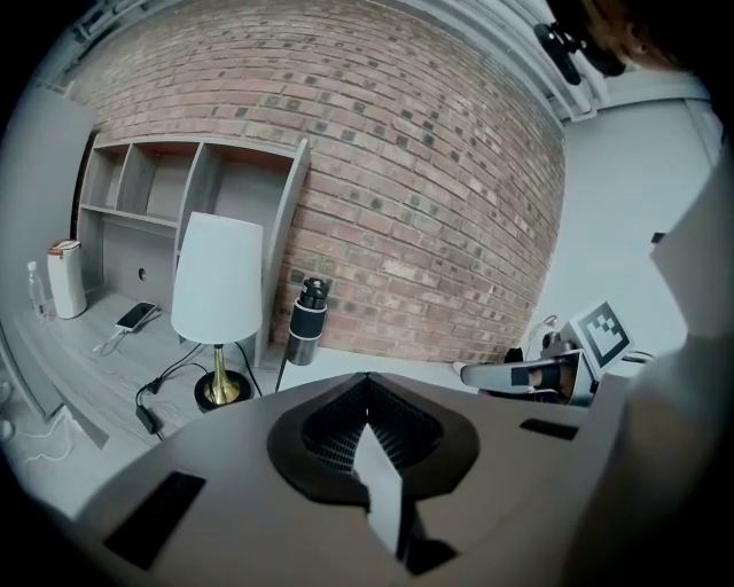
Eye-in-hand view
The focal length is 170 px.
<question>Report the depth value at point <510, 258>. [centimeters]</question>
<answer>67.8 cm</answer>
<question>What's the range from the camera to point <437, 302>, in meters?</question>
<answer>0.643 m</answer>
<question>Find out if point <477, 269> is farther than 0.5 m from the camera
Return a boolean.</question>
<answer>True</answer>
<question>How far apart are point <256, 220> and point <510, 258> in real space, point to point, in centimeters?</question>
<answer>103.2 cm</answer>
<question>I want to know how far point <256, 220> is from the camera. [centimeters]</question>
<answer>42.6 cm</answer>
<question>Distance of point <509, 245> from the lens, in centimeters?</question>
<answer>65.6 cm</answer>
